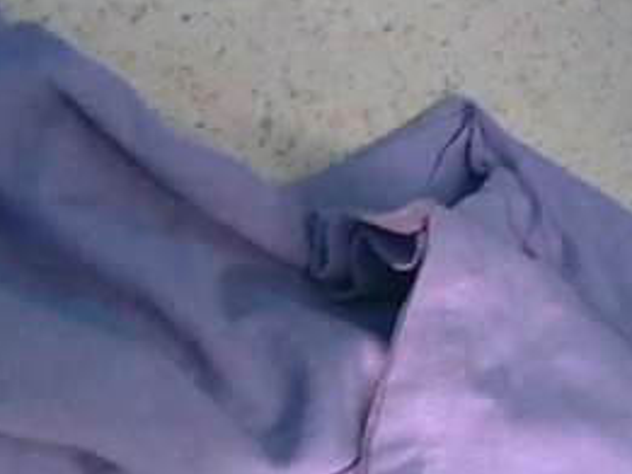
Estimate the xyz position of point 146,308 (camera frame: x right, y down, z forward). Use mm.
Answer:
(-40, 17, 219)

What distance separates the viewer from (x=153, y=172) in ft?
0.779

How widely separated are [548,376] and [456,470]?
36mm

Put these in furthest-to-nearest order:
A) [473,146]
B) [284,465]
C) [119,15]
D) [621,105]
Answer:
[621,105], [473,146], [119,15], [284,465]

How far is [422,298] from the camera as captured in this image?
233 millimetres

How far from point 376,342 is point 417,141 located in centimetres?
9.7

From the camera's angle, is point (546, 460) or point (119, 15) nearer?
point (546, 460)

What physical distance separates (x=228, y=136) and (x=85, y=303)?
81 millimetres

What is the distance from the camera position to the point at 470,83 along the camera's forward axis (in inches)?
13.13

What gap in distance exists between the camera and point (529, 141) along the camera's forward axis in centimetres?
34.2

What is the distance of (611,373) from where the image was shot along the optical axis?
0.825 feet

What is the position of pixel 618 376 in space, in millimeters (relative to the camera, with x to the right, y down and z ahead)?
(79, 37, 252)

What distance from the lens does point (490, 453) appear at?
234 millimetres

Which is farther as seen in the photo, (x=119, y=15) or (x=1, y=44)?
(x=119, y=15)

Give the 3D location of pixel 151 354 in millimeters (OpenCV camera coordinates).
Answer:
(-37, 26, 206)

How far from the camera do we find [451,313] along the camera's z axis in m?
0.236

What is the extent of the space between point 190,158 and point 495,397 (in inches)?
3.85

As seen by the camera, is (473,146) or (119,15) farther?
(473,146)

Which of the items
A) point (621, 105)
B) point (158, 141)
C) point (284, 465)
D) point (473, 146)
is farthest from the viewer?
point (621, 105)

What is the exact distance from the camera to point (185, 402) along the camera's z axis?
20.5cm

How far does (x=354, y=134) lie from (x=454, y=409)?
4.07 inches

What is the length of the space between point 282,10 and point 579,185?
119 millimetres

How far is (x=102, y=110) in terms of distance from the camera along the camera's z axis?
0.230 m
